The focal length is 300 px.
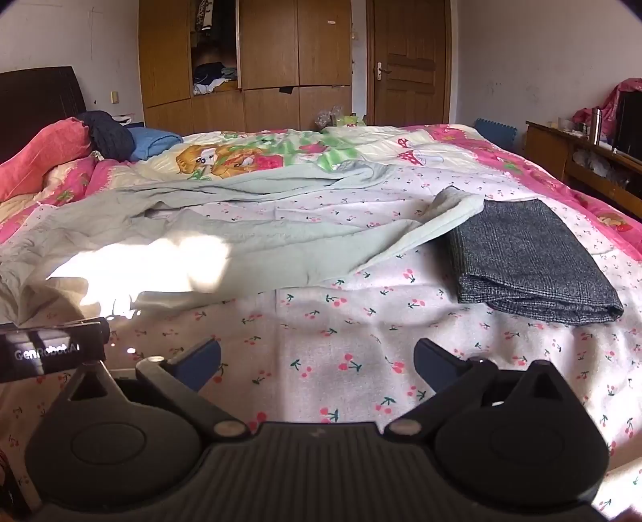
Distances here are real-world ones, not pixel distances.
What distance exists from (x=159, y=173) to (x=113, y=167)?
0.145 meters

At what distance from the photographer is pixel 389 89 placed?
2408 mm

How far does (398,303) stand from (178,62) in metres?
2.406

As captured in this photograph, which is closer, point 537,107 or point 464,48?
point 537,107

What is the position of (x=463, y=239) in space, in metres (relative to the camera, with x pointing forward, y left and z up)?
(0.274, -0.145, 0.032)

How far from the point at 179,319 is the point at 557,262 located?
0.390 m

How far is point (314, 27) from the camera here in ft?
5.379

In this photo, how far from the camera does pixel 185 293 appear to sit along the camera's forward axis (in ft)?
0.820

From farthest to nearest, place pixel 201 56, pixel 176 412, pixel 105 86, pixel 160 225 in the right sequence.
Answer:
pixel 201 56
pixel 105 86
pixel 160 225
pixel 176 412

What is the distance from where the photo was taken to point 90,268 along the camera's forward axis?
263 mm

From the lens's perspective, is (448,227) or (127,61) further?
(127,61)

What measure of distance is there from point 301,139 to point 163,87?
5.559 feet

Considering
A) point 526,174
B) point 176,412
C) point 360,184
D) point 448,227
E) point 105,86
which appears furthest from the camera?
point 105,86

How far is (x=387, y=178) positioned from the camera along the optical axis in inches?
22.03

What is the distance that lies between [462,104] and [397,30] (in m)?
0.976

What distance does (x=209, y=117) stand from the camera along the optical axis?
1954 millimetres

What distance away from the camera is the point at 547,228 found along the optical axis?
0.306 metres

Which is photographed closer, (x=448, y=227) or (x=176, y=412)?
(x=176, y=412)

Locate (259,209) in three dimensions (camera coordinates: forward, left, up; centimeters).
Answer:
(42.9, 8.7, 9.1)

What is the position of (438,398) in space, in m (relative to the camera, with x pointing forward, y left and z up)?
(0.067, -0.030, -0.032)

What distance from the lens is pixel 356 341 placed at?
21.1 cm

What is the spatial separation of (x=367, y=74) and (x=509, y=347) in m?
2.837

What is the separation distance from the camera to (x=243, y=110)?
1.961m
